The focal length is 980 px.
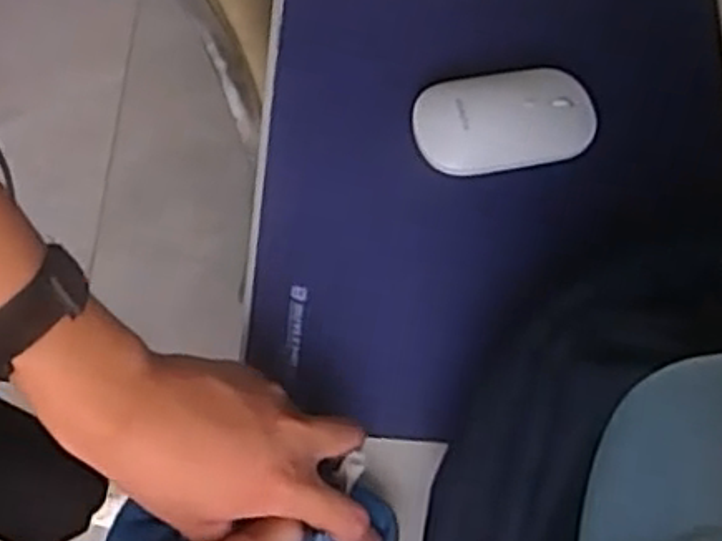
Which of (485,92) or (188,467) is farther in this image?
(485,92)

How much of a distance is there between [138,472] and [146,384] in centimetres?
3.7

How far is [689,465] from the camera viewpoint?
0.421 meters

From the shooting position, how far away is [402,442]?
533 millimetres

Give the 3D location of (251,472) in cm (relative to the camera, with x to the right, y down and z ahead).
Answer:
(-4.8, 8.7, 42.8)

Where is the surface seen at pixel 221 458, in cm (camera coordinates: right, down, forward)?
(-6.0, 8.0, 42.2)

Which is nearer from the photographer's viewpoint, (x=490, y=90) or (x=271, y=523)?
(x=271, y=523)

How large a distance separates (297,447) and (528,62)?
0.990ft

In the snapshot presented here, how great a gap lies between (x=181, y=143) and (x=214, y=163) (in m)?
0.083

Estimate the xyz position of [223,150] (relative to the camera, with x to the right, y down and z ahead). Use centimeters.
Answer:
(-20.8, -18.1, 144.4)

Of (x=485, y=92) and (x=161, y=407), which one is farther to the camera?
(x=485, y=92)

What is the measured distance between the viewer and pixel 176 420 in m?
0.417

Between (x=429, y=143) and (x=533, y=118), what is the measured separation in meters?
0.063

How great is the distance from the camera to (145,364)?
41.6 cm

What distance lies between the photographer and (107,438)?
402mm

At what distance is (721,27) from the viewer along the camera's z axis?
63.1 centimetres

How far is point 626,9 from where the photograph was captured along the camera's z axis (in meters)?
0.637

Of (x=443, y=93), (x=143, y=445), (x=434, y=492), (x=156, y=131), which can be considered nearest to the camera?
(x=143, y=445)

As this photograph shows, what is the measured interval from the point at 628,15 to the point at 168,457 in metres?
0.415

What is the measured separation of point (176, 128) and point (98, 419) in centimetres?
114.5

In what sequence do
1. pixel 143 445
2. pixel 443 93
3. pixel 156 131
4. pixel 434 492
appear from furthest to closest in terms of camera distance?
pixel 156 131 → pixel 443 93 → pixel 434 492 → pixel 143 445

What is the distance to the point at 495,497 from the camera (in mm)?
494

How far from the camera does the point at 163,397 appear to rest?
417 millimetres
